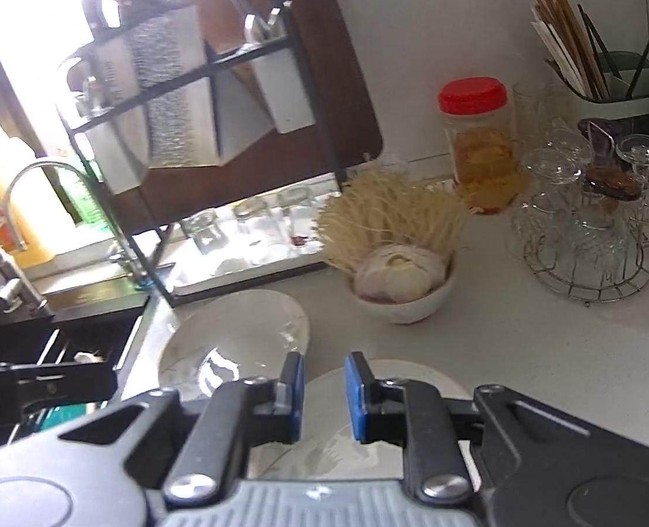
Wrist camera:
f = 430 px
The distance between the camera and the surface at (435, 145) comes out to 60.7cm.
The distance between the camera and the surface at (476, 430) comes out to 8.4cm.
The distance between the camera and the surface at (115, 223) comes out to 50.2cm.
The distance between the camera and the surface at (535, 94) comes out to 51.0cm.
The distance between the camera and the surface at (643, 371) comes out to 31.0cm.
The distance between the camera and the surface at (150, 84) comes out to 41.3cm.
